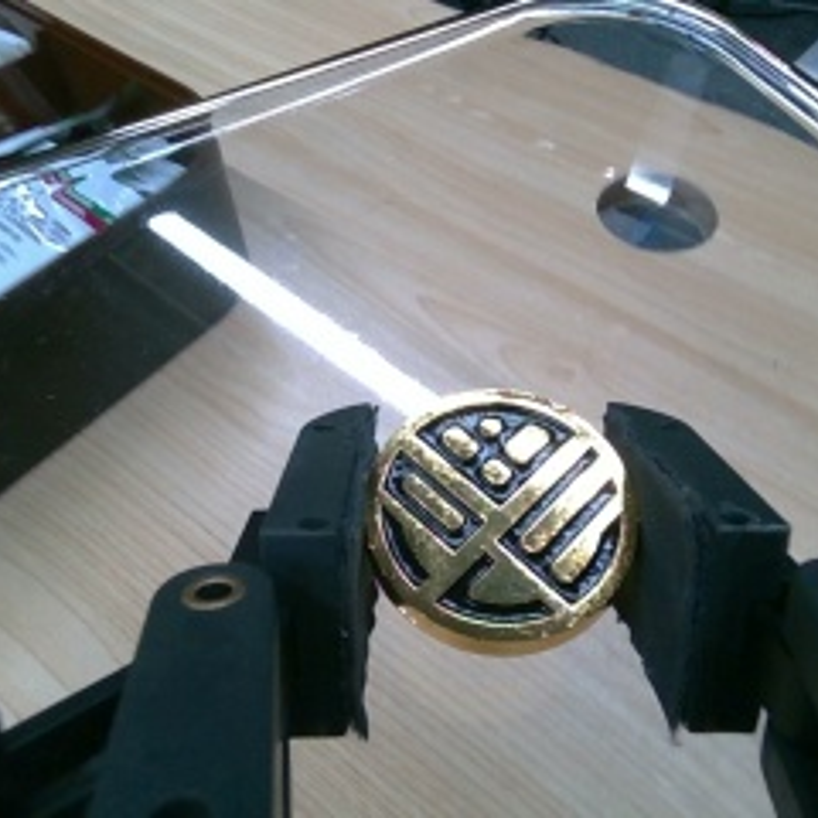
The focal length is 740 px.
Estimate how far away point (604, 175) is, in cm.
32.9
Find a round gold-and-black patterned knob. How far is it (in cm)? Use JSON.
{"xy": [499, 523], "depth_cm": 8.8}
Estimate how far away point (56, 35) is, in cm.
29.3
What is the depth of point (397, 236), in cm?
30.7
